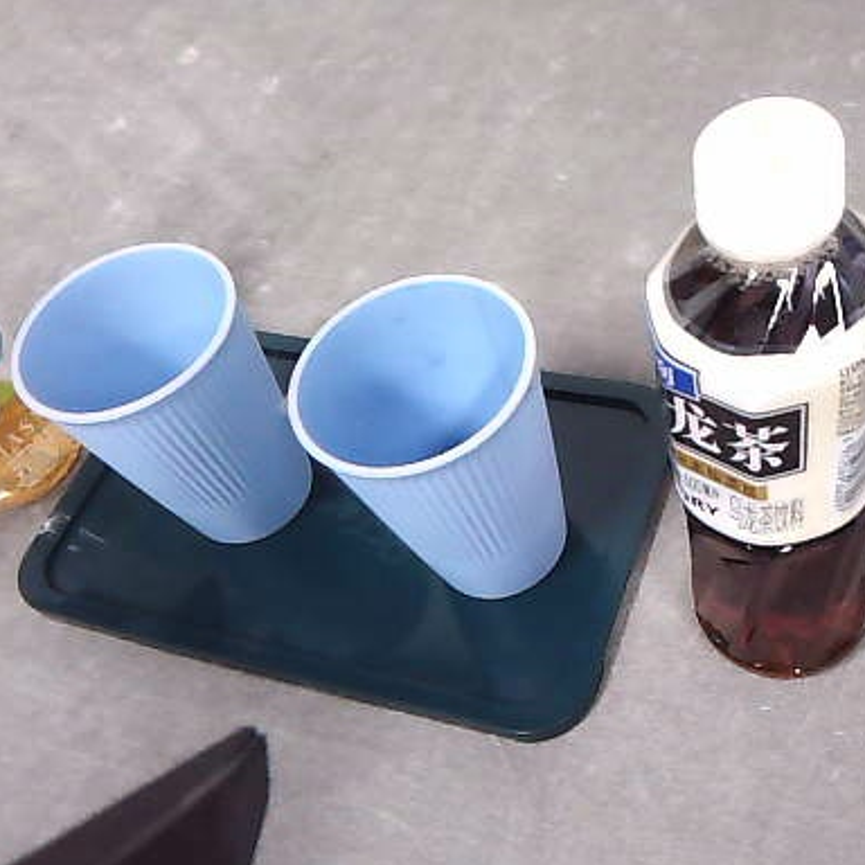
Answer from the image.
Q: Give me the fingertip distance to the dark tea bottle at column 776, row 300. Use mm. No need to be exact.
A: About 131 mm
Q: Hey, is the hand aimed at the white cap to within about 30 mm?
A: No
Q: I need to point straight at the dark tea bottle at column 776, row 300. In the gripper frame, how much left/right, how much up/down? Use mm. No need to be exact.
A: 44 mm right, then 35 mm up
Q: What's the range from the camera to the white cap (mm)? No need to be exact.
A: About 208 mm
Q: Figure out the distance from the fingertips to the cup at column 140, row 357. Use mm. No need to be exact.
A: About 348 mm
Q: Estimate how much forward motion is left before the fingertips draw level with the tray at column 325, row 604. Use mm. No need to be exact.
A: About 268 mm
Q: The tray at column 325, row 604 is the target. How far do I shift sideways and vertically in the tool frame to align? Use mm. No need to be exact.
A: 101 mm left, then 113 mm down
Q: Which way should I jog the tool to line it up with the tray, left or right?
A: Left
